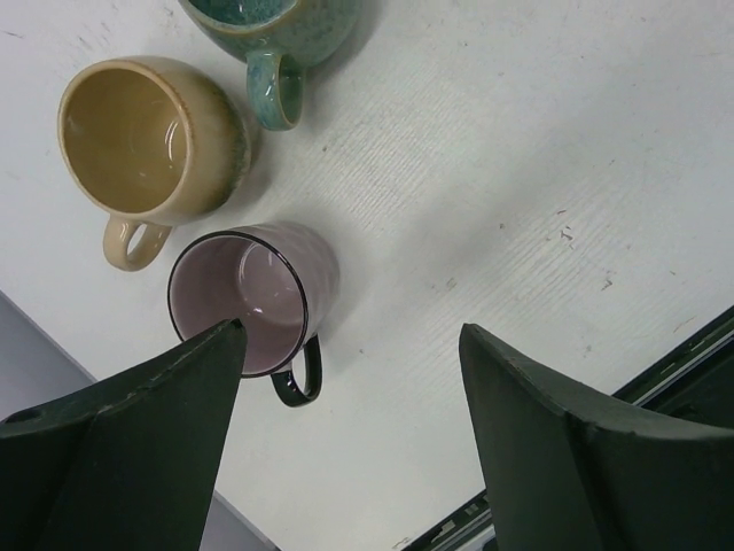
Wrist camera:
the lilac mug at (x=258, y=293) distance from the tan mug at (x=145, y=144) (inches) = 5.1
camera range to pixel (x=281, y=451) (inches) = 15.1
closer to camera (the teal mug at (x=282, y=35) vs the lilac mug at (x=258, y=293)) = teal mug
